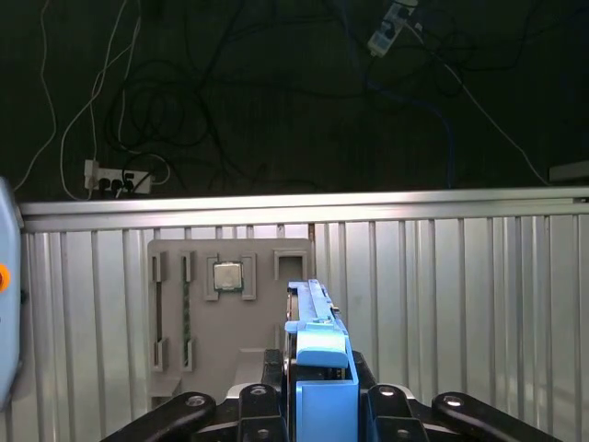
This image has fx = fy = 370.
Estimate, in the real 3D scene, the distance from the disk located at 318,346 to the ribbed metal table located at 441,303. A rough figure will do.
40 centimetres.
Am I right that the point at 261,167 is closer to the camera than the ribbed metal table located at 441,303, or not? Write 1 for yes and 0 for no.
0
Which lies at a shorter distance from the camera: the point at 253,262 or the disk located at 318,346?
The disk located at 318,346.
depth check: the point at 365,165 beyond the grey fixture tray located at 198,312? Write 1 for yes and 0 for no.
1
How far apart, point to point, are the processor chip located at 229,275 and the grey fixture tray located at 198,312? A rough figure will do.
6 centimetres.
depth from camera for the processor chip located at 229,275
A rough figure will do.
45 centimetres.
Measure the straight-line distance from the point at 365,165 to the point at 39,14. A rough figure will do.
125 centimetres.
How far back from the lens is the point at 39,14? A rough figure will do.
125 centimetres.
